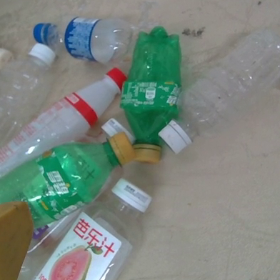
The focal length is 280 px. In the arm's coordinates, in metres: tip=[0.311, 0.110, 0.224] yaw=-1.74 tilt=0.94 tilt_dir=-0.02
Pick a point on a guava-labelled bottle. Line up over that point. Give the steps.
Guava-labelled bottle: pixel (88, 248)
Going straight down, the gripper lands at: (214, 240)
Offset right in the picture ≈ -0.111 m
Offset up in the picture ≈ -0.009 m
Picture right, in the arm's axes = (cos(yaw), sin(yaw)) = (cos(-1.74), sin(-1.74)) = (-0.168, -0.986)
Picture up, in the arm's axes = (-sin(yaw), cos(yaw)) = (0.986, -0.168)
Move = offset right × picture right + offset up × picture up = -0.111 × (-0.168, -0.986) + (-0.009) × (0.986, -0.168) = (0.010, 0.111) m
Goal = tip + move = (0.311, 0.110) + (0.010, 0.111) = (0.321, 0.221) m
Distance to move = √(0.010² + 0.111²) = 0.111 m
Lined up before moving (within 0.02 m)? 0.111 ≥ 0.02, so no
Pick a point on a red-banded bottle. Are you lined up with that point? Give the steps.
Red-banded bottle: pixel (50, 124)
Going straight down, the gripper lands at: (214, 240)
Offset right in the picture ≈ -0.170 m
Offset up in the picture ≈ 0.115 m
Picture right, in the arm's axes = (cos(yaw), sin(yaw)) = (cos(-1.74), sin(-1.74)) = (-0.168, -0.986)
Picture up, in the arm's axes = (-sin(yaw), cos(yaw)) = (0.986, -0.168)
Move = offset right × picture right + offset up × picture up = -0.170 × (-0.168, -0.986) + 0.115 × (0.986, -0.168) = (0.142, 0.148) m
Goal = tip + move = (0.311, 0.110) + (0.142, 0.148) = (0.453, 0.258) m
Distance to move = √(0.142² + 0.148²) = 0.205 m
Lined up (within 0.02 m)? 0.205 ≥ 0.02, so no
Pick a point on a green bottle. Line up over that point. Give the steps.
Green bottle: pixel (150, 84)
Going straight down, the gripper lands at: (214, 240)
Offset right in the picture ≈ -0.059 m
Offset up in the picture ≈ 0.161 m
Picture right, in the arm's axes = (cos(yaw), sin(yaw)) = (cos(-1.74), sin(-1.74)) = (-0.168, -0.986)
Picture up, in the arm's axes = (-sin(yaw), cos(yaw)) = (0.986, -0.168)
Move = offset right × picture right + offset up × picture up = -0.059 × (-0.168, -0.986) + 0.161 × (0.986, -0.168) = (0.169, 0.031) m
Goal = tip + move = (0.311, 0.110) + (0.169, 0.031) = (0.480, 0.141) m
Distance to move = √(0.169² + 0.031²) = 0.172 m
Lined up before moving (within 0.02 m)? 0.172 ≥ 0.02, so no
